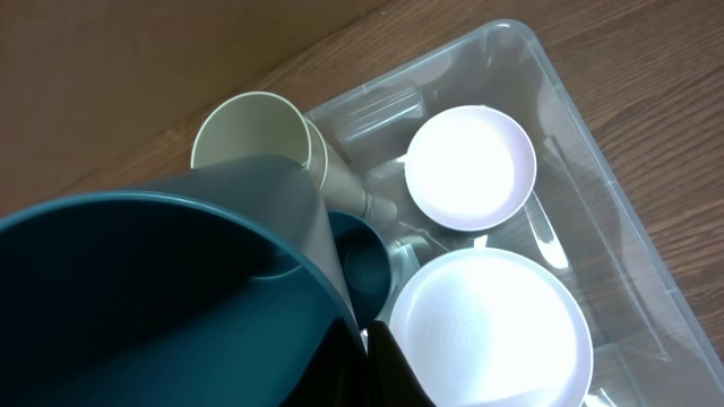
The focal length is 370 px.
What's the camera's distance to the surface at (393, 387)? I'd say 6.1 cm.
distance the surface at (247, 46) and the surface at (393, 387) Straight line: 46.0 cm.
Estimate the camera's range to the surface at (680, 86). Its depth is about 37.5 cm.
